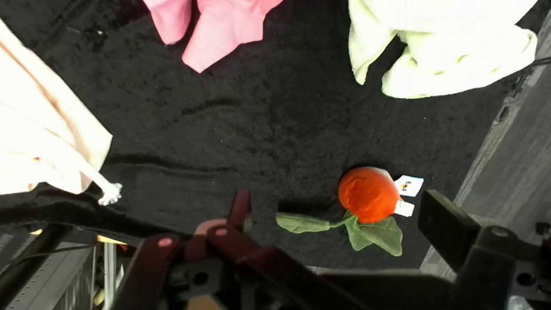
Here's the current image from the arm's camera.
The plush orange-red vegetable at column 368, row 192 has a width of 8.0 cm.
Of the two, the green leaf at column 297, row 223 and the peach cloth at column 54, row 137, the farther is the green leaf.
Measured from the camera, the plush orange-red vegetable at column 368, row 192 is 45.0 cm away.
